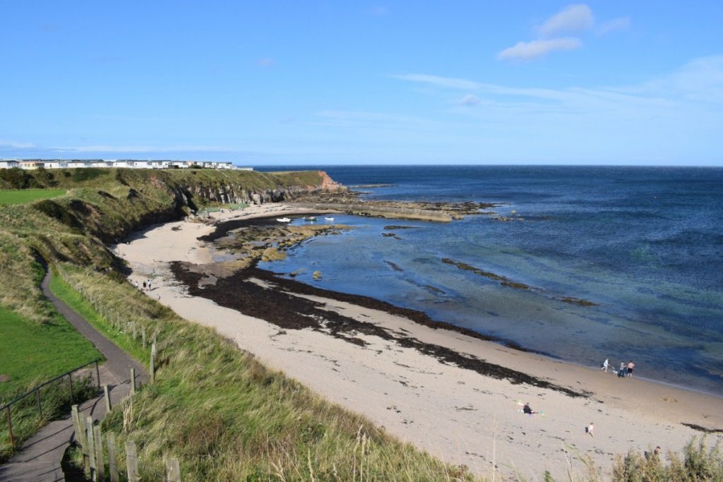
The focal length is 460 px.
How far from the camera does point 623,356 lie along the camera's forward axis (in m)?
25.0

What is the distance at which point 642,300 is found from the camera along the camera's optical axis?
115 feet

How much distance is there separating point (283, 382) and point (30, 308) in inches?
417

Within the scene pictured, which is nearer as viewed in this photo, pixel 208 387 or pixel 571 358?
pixel 208 387

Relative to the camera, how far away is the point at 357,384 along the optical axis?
20.3 m

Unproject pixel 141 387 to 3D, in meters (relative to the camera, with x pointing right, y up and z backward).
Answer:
(-6.21, -4.15, -13.12)

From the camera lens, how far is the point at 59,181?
73125 mm

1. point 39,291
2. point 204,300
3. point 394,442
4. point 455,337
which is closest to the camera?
point 394,442

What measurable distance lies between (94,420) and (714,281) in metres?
47.2

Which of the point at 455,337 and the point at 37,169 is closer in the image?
the point at 455,337

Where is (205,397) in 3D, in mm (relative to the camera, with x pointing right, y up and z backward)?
(-4495, -4526, -13406)

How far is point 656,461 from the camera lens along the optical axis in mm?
7719

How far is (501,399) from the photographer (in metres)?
19.8

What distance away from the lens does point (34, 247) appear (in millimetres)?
29141

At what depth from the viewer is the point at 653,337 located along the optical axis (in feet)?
91.0

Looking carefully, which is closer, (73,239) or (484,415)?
(484,415)

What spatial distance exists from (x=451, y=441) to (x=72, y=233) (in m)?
36.3

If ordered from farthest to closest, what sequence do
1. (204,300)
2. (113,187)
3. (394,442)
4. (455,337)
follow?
(113,187)
(204,300)
(455,337)
(394,442)

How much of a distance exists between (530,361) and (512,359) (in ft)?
2.89

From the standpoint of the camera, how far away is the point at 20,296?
19.5 meters

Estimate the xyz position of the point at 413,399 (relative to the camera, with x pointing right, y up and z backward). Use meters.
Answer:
(2.14, -6.56, -19.17)

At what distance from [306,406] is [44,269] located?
2066cm

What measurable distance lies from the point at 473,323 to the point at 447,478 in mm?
23186
